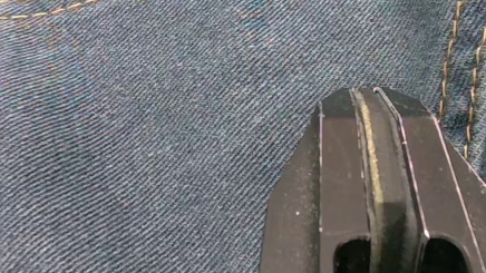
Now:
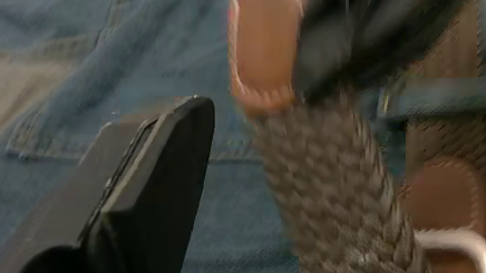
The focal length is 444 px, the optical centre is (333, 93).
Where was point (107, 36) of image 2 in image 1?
out of view
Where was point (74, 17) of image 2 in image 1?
out of view
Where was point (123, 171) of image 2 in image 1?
on the gripper
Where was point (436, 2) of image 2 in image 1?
out of view
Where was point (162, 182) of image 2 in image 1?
on the gripper
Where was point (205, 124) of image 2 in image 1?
on the gripper
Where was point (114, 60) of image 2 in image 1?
out of view
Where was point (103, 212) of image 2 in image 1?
on the gripper
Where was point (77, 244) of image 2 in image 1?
on the gripper
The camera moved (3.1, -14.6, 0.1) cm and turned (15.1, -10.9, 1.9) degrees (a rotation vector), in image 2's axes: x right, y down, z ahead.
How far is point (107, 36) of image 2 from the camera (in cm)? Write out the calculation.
Match in image 1: out of view, so can't triangulate
Depth by eye ≈ 29.2 cm
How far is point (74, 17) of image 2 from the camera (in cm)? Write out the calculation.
Match in image 1: out of view, so can't triangulate
Depth by eye ≈ 32.2 cm
